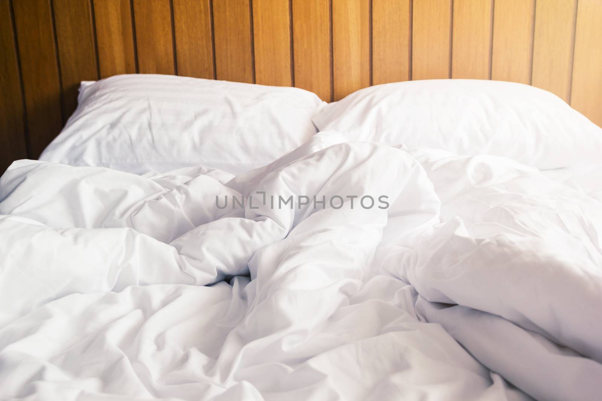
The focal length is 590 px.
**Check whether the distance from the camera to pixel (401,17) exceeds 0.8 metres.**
Yes

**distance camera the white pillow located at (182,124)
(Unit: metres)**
About 1.48 metres

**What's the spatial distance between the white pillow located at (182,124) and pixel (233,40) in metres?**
About 0.40 metres

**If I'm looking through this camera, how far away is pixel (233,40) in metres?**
About 1.74 metres

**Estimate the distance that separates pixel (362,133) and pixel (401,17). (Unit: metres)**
About 0.46 metres

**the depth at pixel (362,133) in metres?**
About 1.46 metres

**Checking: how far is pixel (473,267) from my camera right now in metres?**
About 0.77 metres

